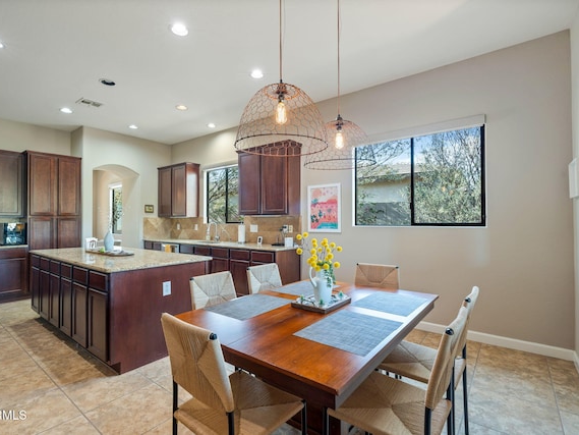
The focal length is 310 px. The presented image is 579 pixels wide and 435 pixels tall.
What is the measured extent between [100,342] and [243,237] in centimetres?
301

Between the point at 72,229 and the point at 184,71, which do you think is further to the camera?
the point at 72,229

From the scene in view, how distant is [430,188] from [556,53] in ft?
5.29

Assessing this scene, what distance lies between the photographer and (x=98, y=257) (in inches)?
128

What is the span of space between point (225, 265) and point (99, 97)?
9.94 ft

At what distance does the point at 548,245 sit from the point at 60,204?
6845mm

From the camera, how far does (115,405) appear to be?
6.93ft

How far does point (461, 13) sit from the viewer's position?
2639 mm

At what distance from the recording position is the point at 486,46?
3.12 meters

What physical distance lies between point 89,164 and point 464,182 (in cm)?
605

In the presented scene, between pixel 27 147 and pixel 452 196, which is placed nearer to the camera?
pixel 452 196

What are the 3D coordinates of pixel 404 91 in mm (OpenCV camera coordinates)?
(1386, -1529, 3753)

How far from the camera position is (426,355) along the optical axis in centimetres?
193

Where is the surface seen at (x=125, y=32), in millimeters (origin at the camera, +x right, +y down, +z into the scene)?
(-1520, -1714, 2772)

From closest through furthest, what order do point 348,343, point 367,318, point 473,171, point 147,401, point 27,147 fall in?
1. point 348,343
2. point 367,318
3. point 147,401
4. point 473,171
5. point 27,147

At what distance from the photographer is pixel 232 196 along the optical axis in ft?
19.4

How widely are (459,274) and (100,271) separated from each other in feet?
11.6

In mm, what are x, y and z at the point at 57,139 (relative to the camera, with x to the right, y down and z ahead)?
(-4400, -1484, 5624)

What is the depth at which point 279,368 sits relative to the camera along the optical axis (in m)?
1.17

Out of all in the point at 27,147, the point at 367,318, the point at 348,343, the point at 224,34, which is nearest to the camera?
the point at 348,343

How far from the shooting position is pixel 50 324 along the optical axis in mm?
3665

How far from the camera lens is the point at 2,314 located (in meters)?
4.09

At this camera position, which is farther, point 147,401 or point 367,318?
point 147,401
